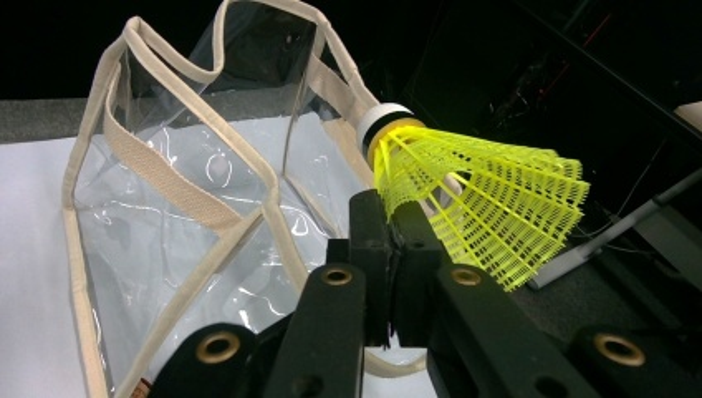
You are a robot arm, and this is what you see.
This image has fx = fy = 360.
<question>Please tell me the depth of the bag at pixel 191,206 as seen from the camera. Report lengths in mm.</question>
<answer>226 millimetres</answer>
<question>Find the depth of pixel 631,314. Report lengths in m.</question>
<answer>1.347 metres</answer>
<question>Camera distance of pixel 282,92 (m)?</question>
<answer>0.352 metres</answer>
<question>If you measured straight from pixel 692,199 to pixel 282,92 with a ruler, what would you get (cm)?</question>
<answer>142.9 centimetres</answer>
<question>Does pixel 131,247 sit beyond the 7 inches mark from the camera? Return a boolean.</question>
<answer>True</answer>
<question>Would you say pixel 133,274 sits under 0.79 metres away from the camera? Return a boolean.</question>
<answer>True</answer>
